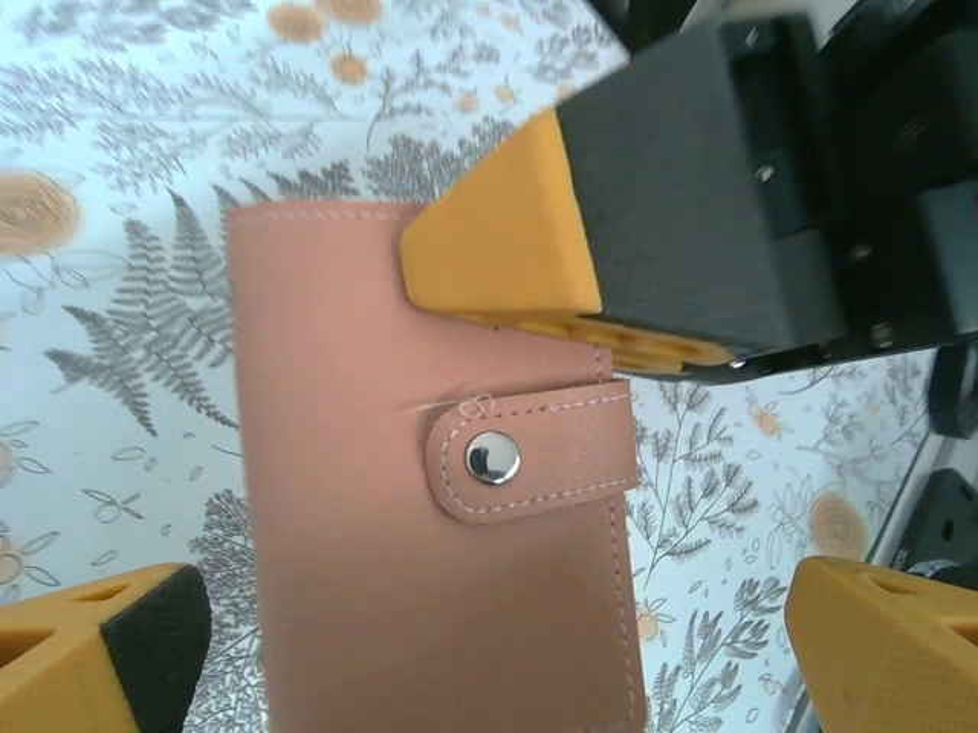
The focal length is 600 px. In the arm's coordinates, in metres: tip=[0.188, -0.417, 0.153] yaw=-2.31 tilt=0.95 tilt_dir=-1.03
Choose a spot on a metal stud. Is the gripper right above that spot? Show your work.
Metal stud: pixel (492, 458)
Where the gripper would land: (463, 599)
Offset right in the picture: about 0.002 m
Offset up in the picture: about 0.023 m
Picture right, in the arm's axes = (cos(yaw), sin(yaw)) = (cos(-2.31), sin(-2.31)) = (-0.674, -0.739)
Picture up, in the arm's axes = (-sin(yaw), cos(yaw)) = (0.739, -0.674)
Move = offset right * picture right + offset up * picture up = 0.002 * (-0.674, -0.739) + 0.023 * (0.739, -0.674) = (0.016, -0.017) m
New position = tip + move = (0.188, -0.417) + (0.016, -0.017) = (0.204, -0.434) m
Distance to move = sqrt(0.016^2 + (-0.017)^2) = 0.023 m
Lined up (within 0.02 m)? 0.023 >= 0.02, so no
